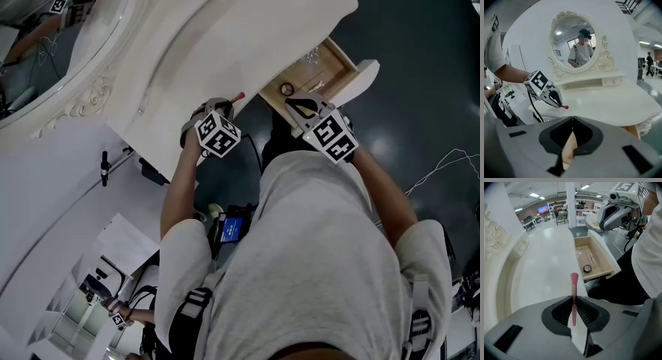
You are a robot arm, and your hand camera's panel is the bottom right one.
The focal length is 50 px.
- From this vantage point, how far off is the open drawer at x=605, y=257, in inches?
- 10.2 in
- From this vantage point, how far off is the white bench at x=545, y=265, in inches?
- 7.5 in
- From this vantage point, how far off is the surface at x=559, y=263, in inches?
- 7.5 in
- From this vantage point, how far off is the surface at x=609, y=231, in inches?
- 70.4 in
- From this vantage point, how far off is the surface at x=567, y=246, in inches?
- 8.9 in
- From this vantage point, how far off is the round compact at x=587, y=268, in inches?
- 12.2 in
